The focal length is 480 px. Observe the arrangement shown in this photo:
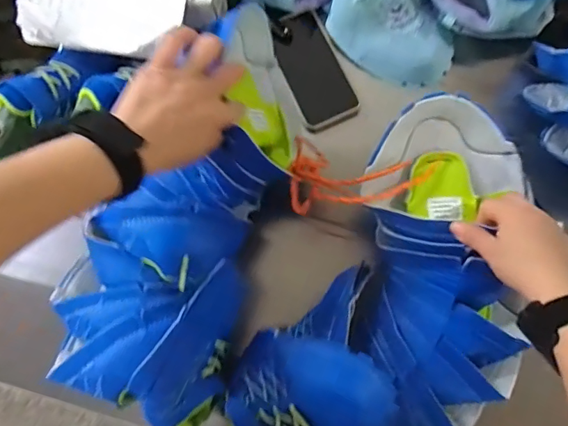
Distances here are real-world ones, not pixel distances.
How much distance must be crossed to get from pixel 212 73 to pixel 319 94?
0.504 meters

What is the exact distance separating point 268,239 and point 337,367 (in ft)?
0.835

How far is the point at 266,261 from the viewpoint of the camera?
645 mm

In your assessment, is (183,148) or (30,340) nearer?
(183,148)

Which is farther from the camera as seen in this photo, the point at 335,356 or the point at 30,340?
the point at 30,340

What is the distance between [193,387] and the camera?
0.451 meters

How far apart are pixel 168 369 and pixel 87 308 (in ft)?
0.403

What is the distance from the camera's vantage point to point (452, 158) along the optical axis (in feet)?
1.566

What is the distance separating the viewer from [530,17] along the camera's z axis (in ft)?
1.884

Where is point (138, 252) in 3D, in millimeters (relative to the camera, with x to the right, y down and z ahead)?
(-141, 38, 482)

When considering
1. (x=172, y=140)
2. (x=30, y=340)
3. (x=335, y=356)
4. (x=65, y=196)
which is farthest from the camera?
(x=30, y=340)

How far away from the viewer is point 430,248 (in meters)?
0.477

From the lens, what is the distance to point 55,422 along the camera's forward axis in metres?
1.340

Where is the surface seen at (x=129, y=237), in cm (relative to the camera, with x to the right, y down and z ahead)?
(-14.9, 2.3, 48.3)

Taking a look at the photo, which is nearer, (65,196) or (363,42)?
(65,196)

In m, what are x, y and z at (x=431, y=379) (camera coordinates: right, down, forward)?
(0.142, 0.158, 0.452)

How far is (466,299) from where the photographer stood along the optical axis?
1.551 feet

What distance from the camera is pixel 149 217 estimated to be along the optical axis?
0.484m

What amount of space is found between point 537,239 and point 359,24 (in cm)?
35.3

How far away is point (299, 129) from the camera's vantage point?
0.624m

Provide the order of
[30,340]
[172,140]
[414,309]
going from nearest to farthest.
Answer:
1. [172,140]
2. [414,309]
3. [30,340]

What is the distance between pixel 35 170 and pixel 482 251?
36.6cm

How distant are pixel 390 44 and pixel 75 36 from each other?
1.237 feet
